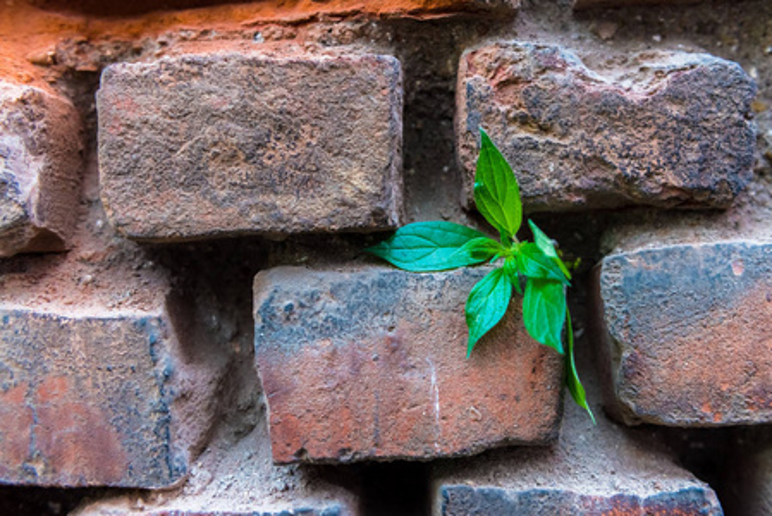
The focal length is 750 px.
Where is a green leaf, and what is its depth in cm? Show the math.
Pixel: (428, 246)
Edge pixels: (365, 250), (485, 238)
Apparent span = √((485 − 365)² + (250 − 238)²) = 121 px
Real span ≈ 4.8 cm
Depth = focal length × real span / apparent span = 750 × 4.8 / 121 = 29.8 cm
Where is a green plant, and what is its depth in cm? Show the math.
Pixel: (504, 277)
Edge pixels: (453, 222), (594, 418)
Apparent span = √((594 − 453)² + (418 − 222)²) = 241 px
Real span ≈ 9.2 cm
Depth = focal length × real span / apparent span = 750 × 9.2 / 241 = 28.6 cm
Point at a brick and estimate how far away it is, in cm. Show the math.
Pixel: (392, 367)
Edge pixels: (255, 343), (557, 398)
Apparent span = √((557 − 255)² + (398 − 343)²) = 307 px
Real span ≈ 12.0 cm
Depth = focal length × real span / apparent span = 750 × 12.0 / 307 = 29.3 cm
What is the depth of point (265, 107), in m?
0.290
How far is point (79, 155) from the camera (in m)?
0.327
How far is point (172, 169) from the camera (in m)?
0.290
